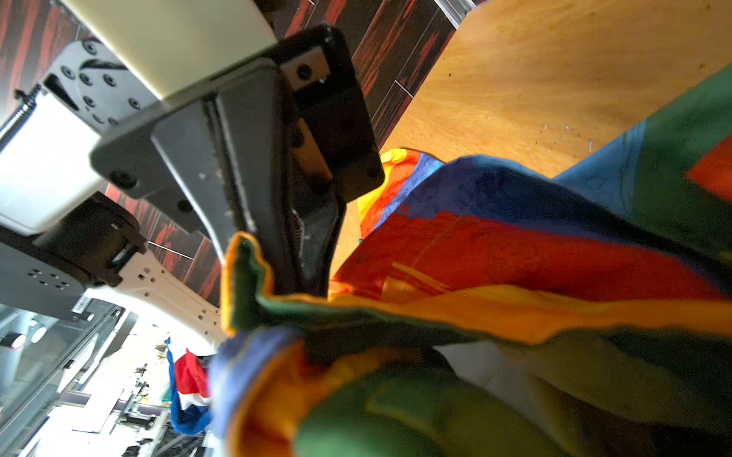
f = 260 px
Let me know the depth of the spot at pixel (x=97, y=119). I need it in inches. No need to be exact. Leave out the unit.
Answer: 6
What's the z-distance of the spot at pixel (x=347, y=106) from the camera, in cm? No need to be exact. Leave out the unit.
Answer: 11
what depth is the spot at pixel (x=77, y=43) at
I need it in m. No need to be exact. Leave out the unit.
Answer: 0.14
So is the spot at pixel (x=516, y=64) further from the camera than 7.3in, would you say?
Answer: yes
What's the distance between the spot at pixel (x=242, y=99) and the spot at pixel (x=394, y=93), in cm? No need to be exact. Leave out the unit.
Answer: 62
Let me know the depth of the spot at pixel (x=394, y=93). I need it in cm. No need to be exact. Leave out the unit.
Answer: 63
